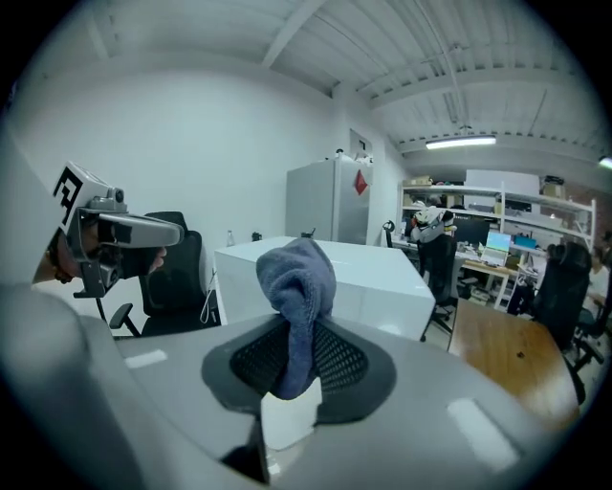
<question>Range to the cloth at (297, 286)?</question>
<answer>approx. 0.10 m</answer>
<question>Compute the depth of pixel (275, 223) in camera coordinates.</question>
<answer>approx. 1.31 m</answer>
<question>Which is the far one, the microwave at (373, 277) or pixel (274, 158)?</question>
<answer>pixel (274, 158)</answer>
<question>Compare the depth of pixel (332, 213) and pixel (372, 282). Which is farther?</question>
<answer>pixel (332, 213)</answer>
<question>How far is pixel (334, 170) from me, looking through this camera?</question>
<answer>approx. 0.85 m</answer>
